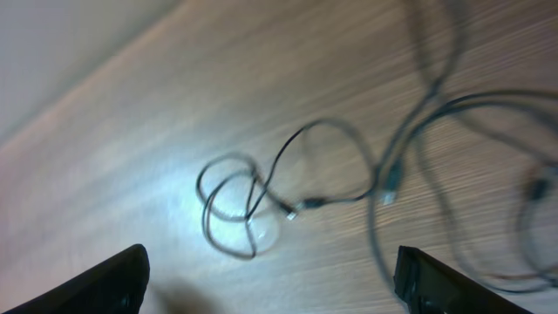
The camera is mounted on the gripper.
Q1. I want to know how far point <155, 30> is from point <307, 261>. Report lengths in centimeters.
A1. 40.4 cm

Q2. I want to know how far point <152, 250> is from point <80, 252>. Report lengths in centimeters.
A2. 17.0 cm

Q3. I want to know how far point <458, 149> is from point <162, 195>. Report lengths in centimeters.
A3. 38.0 cm

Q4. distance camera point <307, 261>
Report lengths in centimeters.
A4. 32.8 cm

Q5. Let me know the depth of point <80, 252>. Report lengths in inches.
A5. 19.2 in

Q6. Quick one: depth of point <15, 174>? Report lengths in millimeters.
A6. 579 mm

